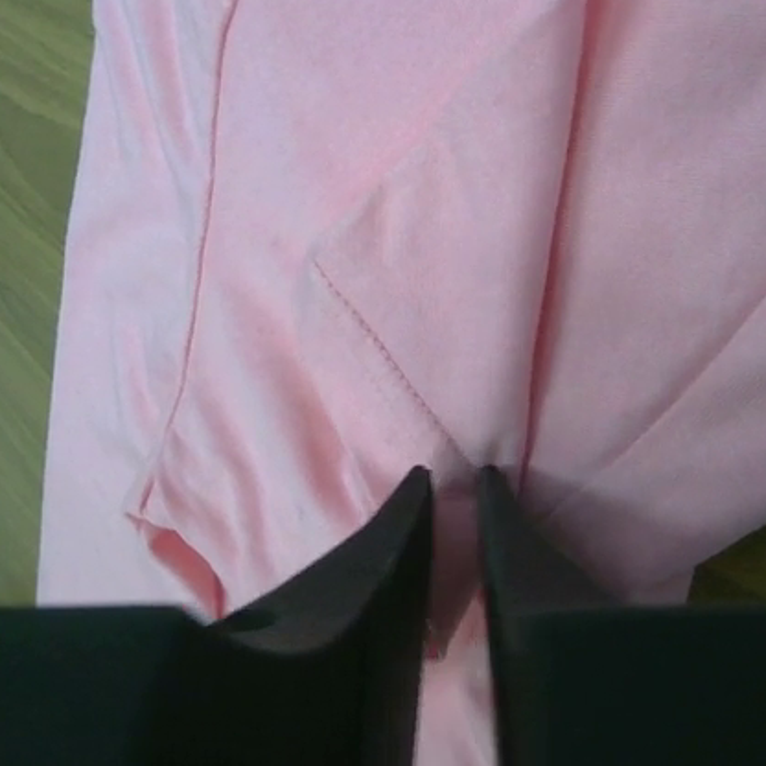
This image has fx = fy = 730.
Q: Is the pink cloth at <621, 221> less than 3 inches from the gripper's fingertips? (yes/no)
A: Yes.
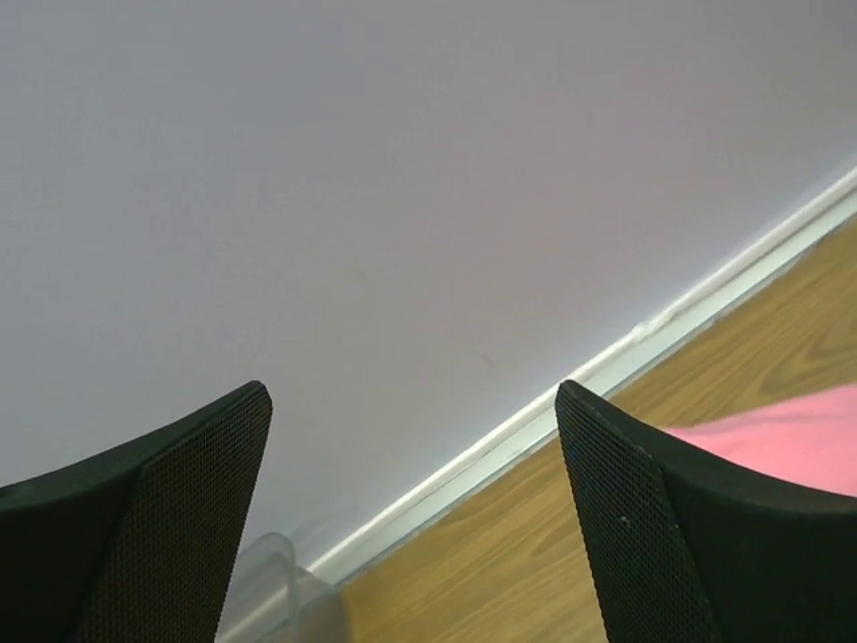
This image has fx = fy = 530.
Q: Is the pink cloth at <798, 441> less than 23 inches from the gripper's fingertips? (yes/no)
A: Yes.
